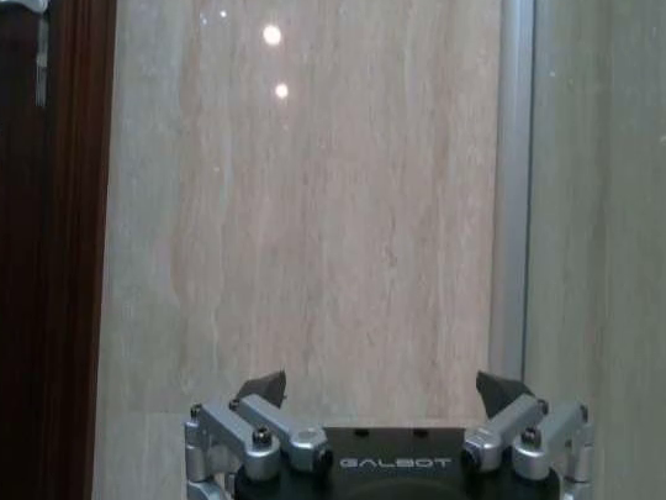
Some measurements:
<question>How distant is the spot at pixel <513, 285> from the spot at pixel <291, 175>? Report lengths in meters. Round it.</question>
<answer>0.30 m</answer>
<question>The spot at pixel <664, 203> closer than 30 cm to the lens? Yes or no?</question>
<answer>no</answer>
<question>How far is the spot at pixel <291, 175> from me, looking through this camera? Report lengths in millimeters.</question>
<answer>511 mm</answer>
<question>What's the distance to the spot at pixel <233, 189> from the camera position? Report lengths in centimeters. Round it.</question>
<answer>51 cm</answer>
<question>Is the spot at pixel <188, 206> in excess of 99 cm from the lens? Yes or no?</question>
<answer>no</answer>
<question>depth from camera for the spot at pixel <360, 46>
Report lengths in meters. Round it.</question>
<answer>0.52 m</answer>
